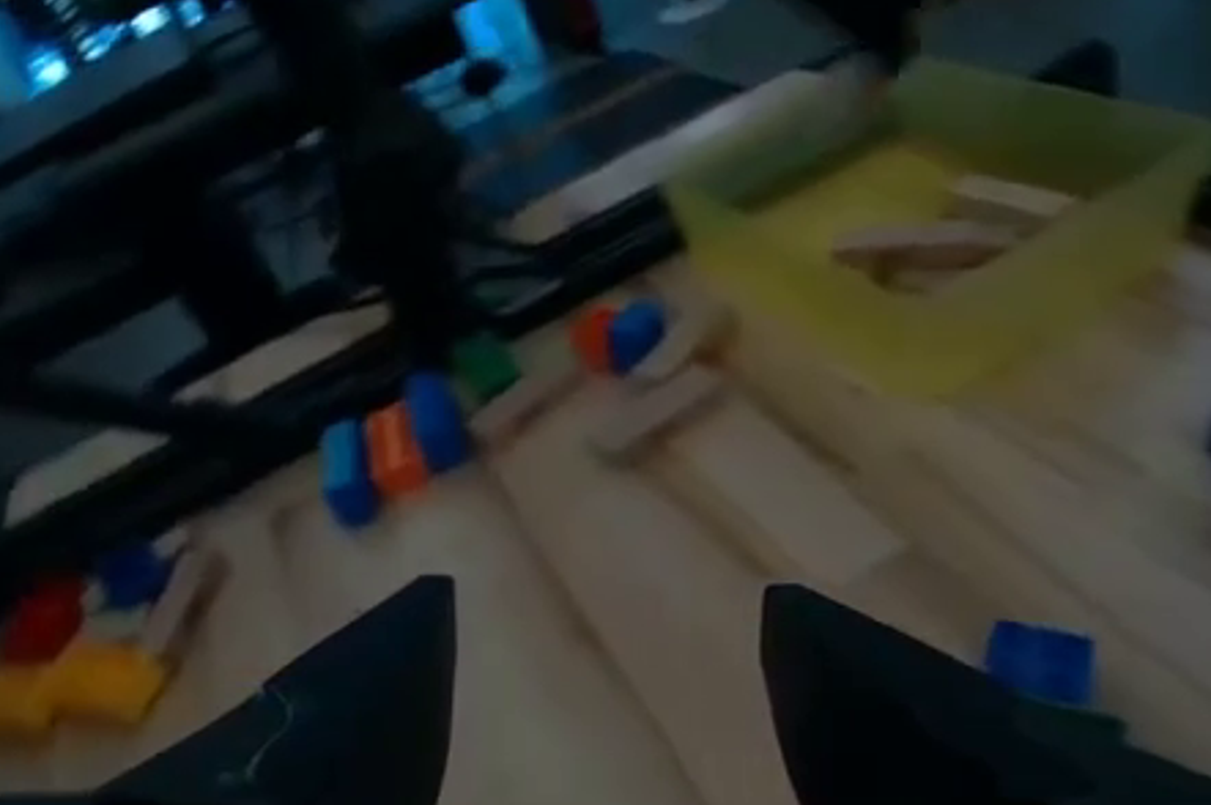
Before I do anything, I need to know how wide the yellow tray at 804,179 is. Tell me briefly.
Close to 28.3 centimetres.
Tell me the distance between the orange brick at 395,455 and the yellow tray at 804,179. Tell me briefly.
~35.7 centimetres
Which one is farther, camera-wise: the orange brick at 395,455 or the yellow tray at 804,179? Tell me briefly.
Farther: the yellow tray
